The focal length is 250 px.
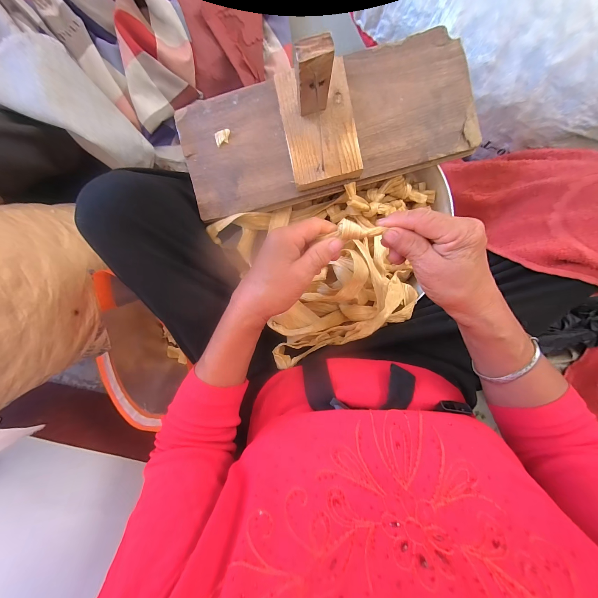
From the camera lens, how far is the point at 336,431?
0.234 meters

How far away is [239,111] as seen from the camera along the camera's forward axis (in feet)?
1.137

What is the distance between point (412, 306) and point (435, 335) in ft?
0.158

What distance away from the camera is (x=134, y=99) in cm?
49.7

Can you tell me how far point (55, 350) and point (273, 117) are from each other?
1.635 ft

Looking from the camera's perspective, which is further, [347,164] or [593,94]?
[593,94]

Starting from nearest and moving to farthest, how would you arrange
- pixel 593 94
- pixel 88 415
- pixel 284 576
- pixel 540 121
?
pixel 284 576 → pixel 593 94 → pixel 540 121 → pixel 88 415

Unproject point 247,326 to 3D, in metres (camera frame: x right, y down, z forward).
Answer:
(-0.049, 0.026, 0.240)

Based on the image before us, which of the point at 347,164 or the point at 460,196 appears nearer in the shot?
the point at 347,164

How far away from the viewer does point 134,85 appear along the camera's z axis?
0.489 metres

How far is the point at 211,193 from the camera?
357 millimetres

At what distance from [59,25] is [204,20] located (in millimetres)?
256

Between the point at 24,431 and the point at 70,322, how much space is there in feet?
0.526

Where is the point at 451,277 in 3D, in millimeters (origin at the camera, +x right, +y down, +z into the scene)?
(133, -19, 221)

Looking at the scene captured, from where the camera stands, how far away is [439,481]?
0.636 feet

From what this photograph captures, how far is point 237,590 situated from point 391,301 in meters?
0.319

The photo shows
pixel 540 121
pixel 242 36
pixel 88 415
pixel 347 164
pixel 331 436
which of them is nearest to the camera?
pixel 331 436

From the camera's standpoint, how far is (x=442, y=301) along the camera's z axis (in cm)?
23.7

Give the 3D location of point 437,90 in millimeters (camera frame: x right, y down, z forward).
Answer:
(180, -271, 329)

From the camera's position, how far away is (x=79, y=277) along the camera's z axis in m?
0.428

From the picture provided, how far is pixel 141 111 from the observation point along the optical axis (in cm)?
50.3

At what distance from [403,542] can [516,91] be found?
1.999ft
